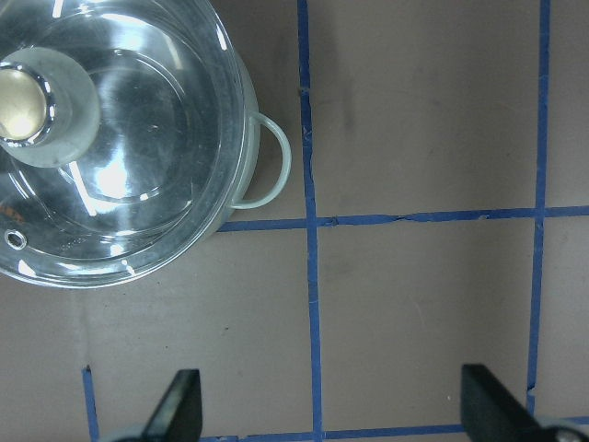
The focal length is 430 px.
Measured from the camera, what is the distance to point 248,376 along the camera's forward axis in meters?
0.46

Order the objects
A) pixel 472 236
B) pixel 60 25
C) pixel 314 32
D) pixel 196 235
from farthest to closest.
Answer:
pixel 472 236
pixel 314 32
pixel 60 25
pixel 196 235

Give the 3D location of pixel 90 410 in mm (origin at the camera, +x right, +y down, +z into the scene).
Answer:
(-223, 205, 463)

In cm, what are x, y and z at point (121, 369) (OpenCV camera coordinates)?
(-18.6, 15.9, 45.7)

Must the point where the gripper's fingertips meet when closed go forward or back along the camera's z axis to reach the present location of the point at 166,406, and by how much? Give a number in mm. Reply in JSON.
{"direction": "back", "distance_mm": 40}

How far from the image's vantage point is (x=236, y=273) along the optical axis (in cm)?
44.3

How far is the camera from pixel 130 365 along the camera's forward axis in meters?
0.46

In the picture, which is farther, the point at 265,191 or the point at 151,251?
the point at 265,191

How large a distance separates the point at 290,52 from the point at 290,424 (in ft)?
1.27

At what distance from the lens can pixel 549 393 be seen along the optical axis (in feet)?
1.54

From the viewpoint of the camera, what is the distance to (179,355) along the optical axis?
0.46 meters

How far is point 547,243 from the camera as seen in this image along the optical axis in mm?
444

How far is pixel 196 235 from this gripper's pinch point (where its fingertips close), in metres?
0.17

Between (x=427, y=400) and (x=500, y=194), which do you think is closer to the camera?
(x=500, y=194)

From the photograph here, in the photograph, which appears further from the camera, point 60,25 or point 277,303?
point 277,303

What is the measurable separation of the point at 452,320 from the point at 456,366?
52 millimetres

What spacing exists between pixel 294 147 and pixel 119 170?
16.6 cm

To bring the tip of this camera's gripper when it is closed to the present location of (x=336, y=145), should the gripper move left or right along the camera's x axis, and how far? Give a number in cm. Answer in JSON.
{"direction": "right", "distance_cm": 2.8}

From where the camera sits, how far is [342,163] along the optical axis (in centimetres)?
42.9

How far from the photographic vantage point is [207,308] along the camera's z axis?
44.8 centimetres

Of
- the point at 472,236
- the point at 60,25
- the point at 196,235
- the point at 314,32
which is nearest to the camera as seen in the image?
the point at 196,235

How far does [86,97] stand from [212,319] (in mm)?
269

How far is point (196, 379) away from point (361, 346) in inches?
13.49

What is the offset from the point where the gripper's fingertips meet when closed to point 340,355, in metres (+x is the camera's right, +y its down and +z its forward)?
(0.036, 0.087, 0.298)

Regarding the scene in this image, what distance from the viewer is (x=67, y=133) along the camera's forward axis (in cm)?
24.6

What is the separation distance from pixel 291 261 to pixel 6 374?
329mm

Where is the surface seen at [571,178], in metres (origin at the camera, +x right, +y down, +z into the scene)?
(0.280, -0.044, 0.435)
